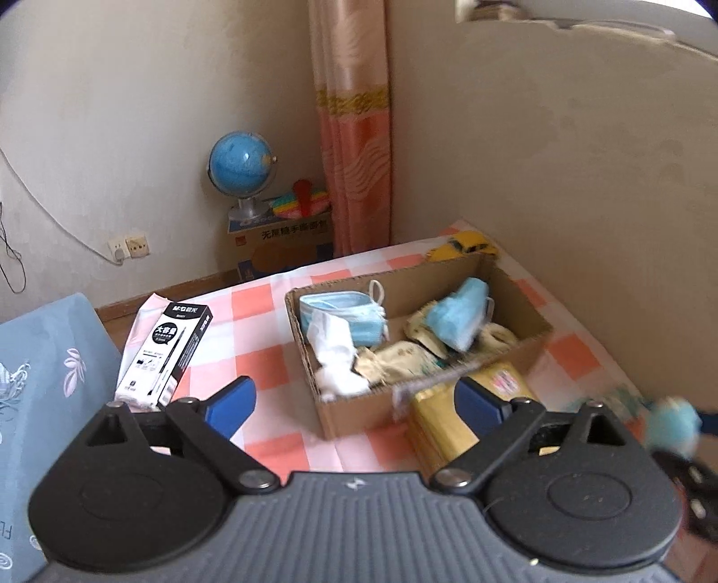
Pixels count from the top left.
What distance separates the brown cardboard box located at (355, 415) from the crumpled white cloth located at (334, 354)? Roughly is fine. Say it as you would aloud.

fifty-five millimetres

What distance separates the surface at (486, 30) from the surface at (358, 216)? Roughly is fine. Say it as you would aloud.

five hundred seventy-seven millimetres

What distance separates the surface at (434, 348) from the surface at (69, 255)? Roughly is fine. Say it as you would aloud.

one thousand four hundred three millimetres

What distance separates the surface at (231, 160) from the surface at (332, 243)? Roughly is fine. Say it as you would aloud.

four hundred twenty-one millimetres

